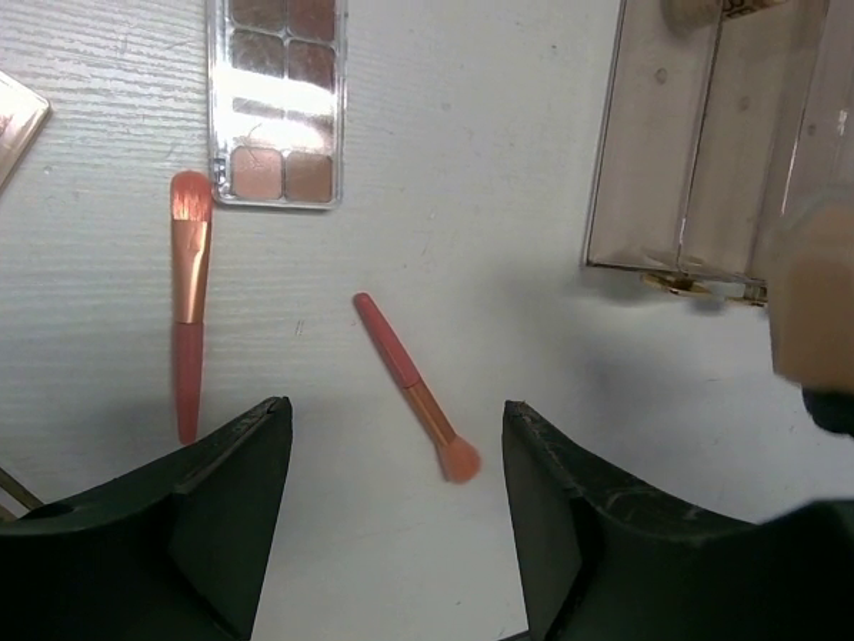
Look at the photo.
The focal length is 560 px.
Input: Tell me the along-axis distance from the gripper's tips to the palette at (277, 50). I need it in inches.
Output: 5.7 in
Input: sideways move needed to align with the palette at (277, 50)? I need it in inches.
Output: Left 1.9 in
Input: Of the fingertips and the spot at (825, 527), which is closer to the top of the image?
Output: The fingertips
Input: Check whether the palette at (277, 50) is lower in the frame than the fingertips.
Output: No
